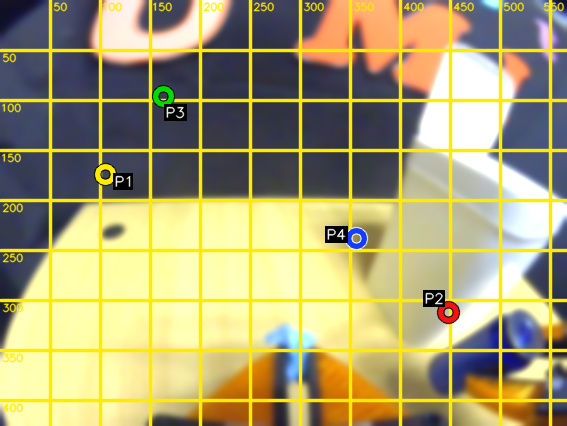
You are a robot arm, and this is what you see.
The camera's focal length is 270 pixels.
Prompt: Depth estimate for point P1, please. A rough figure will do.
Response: ~48 cm

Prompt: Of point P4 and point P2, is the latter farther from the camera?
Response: no

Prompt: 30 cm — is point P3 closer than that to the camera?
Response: no

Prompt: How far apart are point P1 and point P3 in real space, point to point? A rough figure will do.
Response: ~24 cm

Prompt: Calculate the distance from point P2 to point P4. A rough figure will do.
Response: ~28 cm

